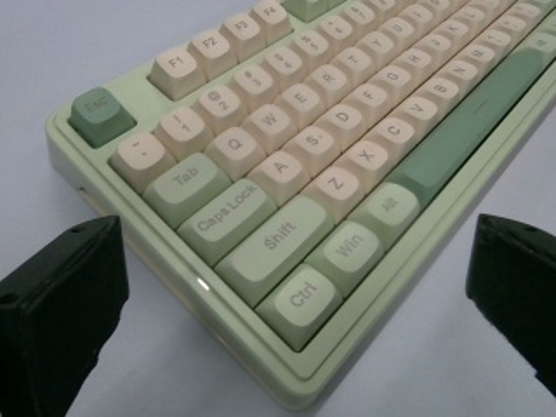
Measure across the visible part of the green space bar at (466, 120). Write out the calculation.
True size ≈ 1.8 cm
Endpoints: (455, 109), (485, 138)
Size in pixels = √((485 - 455)² + (138 - 109)²) = 42 px
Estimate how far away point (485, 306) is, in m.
0.087
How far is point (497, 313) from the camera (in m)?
0.083
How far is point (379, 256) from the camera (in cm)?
12.7
